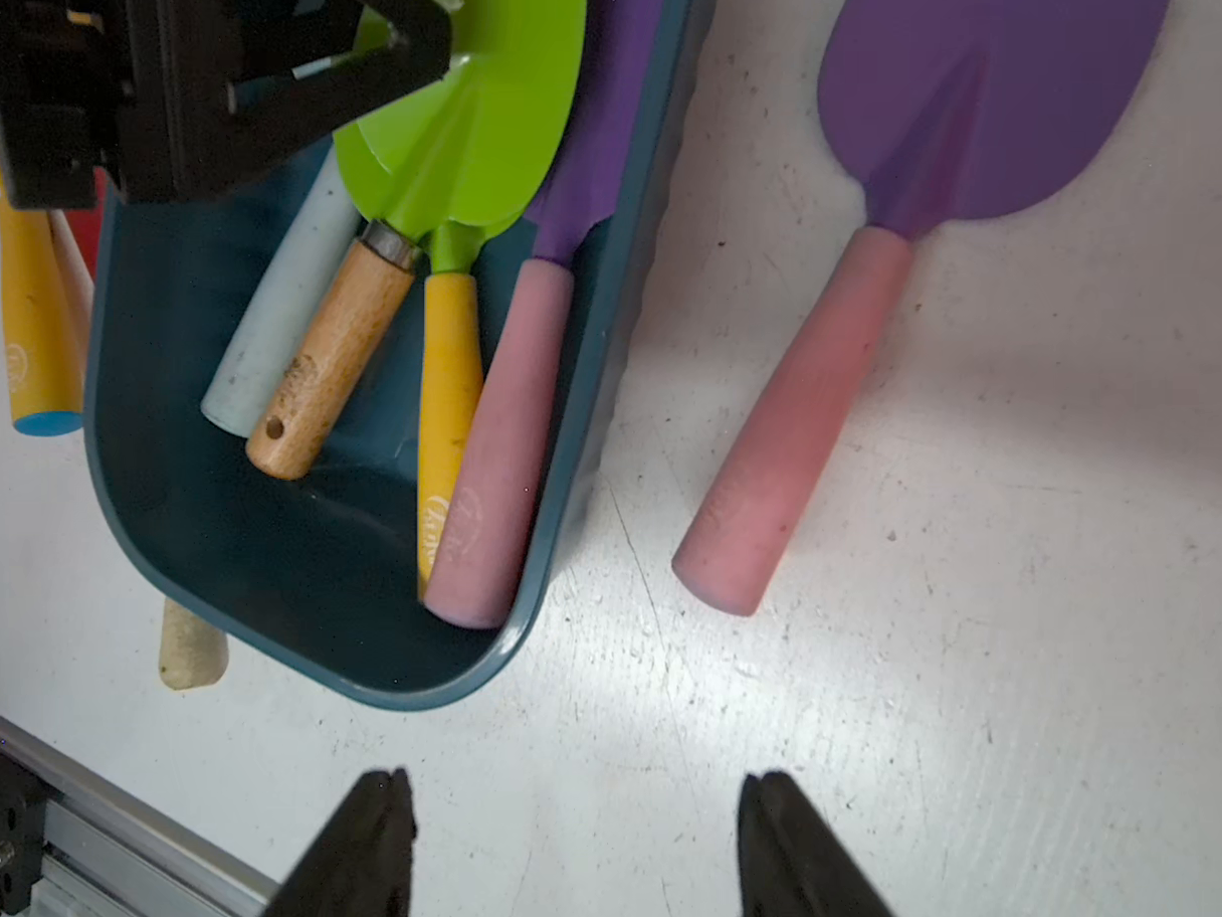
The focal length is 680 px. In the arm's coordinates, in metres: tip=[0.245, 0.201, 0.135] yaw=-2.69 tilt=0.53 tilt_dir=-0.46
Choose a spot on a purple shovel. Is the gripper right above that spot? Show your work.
Purple shovel: at (992, 45)
Going straight down, the gripper lands at: (709, 615)
Error right in the picture ≈ 0.067 m
Error up in the picture ≈ 0.141 m
Picture right, in the arm's axes = (cos(yaw), sin(yaw)) = (cos(-2.69), sin(-2.69)) = (-0.900, -0.436)
Picture up, in the arm's axes = (-sin(yaw), cos(yaw)) = (0.436, -0.900)
Move = error right × picture right + error up × picture up = 0.067 × (-0.900, -0.436) + 0.141 × (0.436, -0.900) = (0.001, -0.156) m
Target = tip + move = (0.245, 0.201) + (0.001, -0.156) = (0.246, 0.045) m
Distance to move = √(0.001² + (-0.156)²) = 0.156 m
Lined up (within 0.02 m)? 0.156 ≥ 0.02, so no
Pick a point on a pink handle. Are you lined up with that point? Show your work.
Pink handle: at (731, 552)
Going straight down, the gripper lands at: (709, 615)
Error right in the picture ≈ 0.006 m
Error up in the picture ≈ 0.017 m
Picture right, in the arm's axes = (cos(yaw), sin(yaw)) = (cos(-2.69), sin(-2.69)) = (-0.900, -0.436)
Picture up, in the arm's axes = (-sin(yaw), cos(yaw)) = (0.436, -0.900)
Move = error right × picture right + error up × picture up = 0.006 × (-0.900, -0.436) + 0.017 × (0.436, -0.900) = (0.002, -0.018) m
Target = tip + move = (0.245, 0.201) + (0.002, -0.018) = (0.247, 0.183) m
Distance to move = √(0.002² + (-0.018)²) = 0.018 m
Lined up (within 0.02 m)? 0.018 < 0.02, so yes
